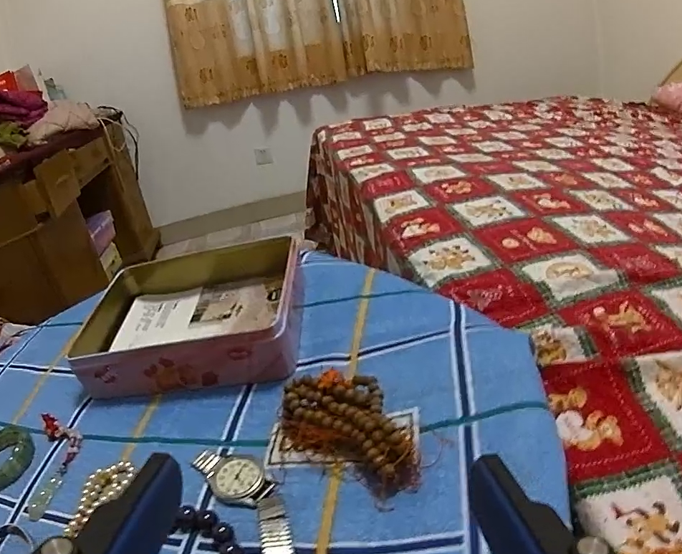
Report the point-to-point distance between the spot at (476, 339) and the spot at (324, 502). In m, please. Reply in plain English.
=> Just about 0.15 m.
Which is farther from the spot the photo was taken from, the spot at (324, 502) or the spot at (584, 99)? Reply in plain English.
=> My answer is the spot at (584, 99).
Estimate how far from the lens the spot at (62, 36) is. In m, please. Reply in plain English.
=> About 1.67 m from the camera.
Which is closest to the camera between the spot at (564, 458) and the spot at (634, 98)? Reply in plain English.
=> The spot at (564, 458) is nearer the lens.
how far away is the spot at (476, 339) from the camera in this shot
In m, please. Reply in plain English.
=> Approximately 0.29 m.
Report the depth value at the spot at (248, 155). In m, please. Reply in plain English.
=> Maybe 2.23 m.
